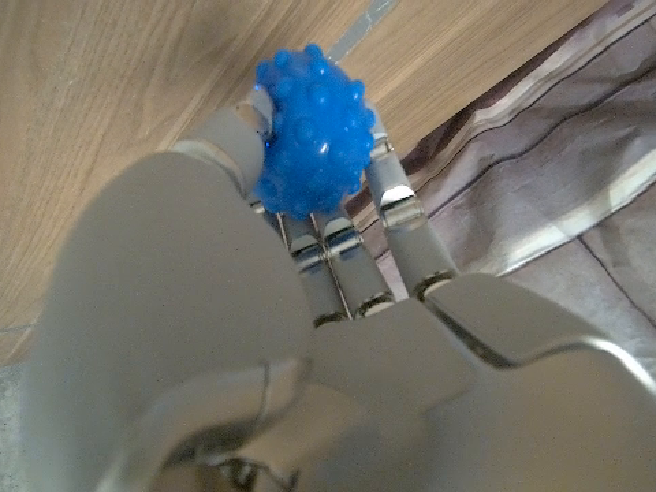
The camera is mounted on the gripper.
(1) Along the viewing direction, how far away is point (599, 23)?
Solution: Around 38.4 centimeters.
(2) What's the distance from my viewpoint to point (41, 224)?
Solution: Around 26.7 centimeters.
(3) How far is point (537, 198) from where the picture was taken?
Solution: Around 40.7 centimeters.
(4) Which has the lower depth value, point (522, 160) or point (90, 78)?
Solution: Point (90, 78).
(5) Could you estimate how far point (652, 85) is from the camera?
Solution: Around 36.2 centimeters.
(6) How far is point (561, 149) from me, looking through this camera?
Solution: Around 41.2 centimeters.
